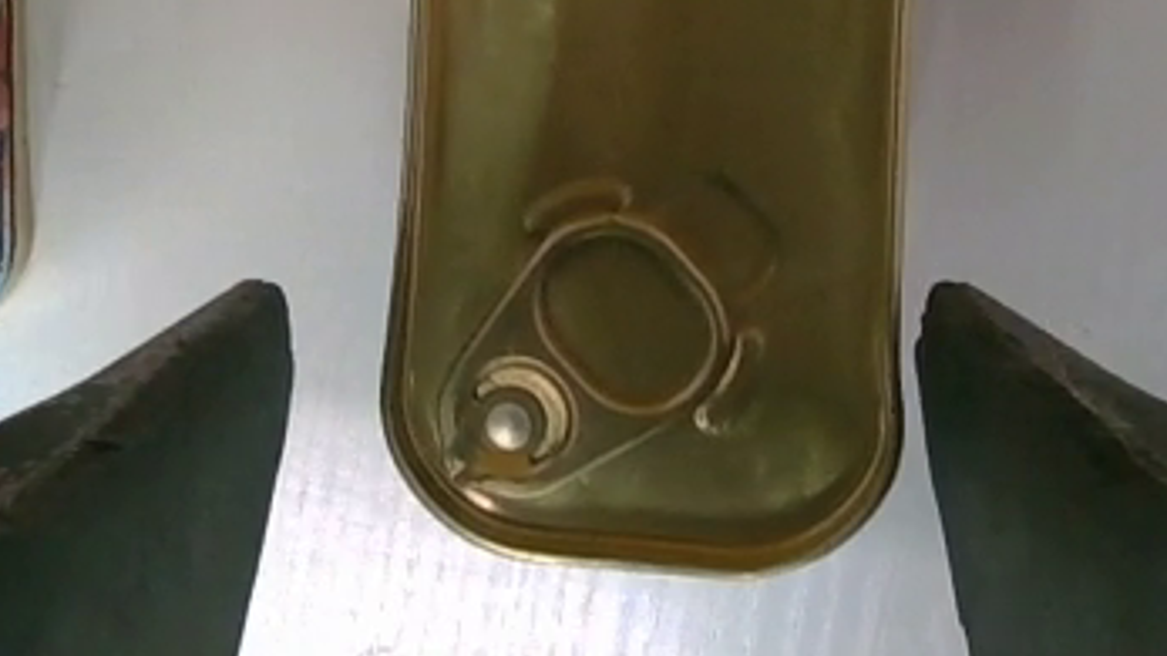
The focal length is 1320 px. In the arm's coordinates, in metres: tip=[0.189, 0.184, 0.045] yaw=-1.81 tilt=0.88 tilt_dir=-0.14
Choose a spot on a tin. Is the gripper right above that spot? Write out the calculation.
Tin: at (644, 351)
Where the gripper would land: (603, 306)
Error right in the picture ≈ 0.005 m
Error up in the picture ≈ -0.004 m
Picture right, in the arm's axes = (cos(yaw), sin(yaw)) = (cos(-1.81), sin(-1.81)) = (-0.237, -0.972)
Picture up, in the arm's axes = (-sin(yaw), cos(yaw)) = (0.972, -0.237)
Move = error right × picture right + error up × picture up = 0.005 × (-0.237, -0.972) + (-0.004) × (0.972, -0.237) = (-0.005, -0.004) m
Target = tip + move = (0.189, 0.184) + (-0.005, -0.004) = (0.184, 0.180) m
Distance to move = √((-0.005)² + (-0.004)²) = 0.006 m
Lined up (within 0.02 m)? 0.006 < 0.02, so yes
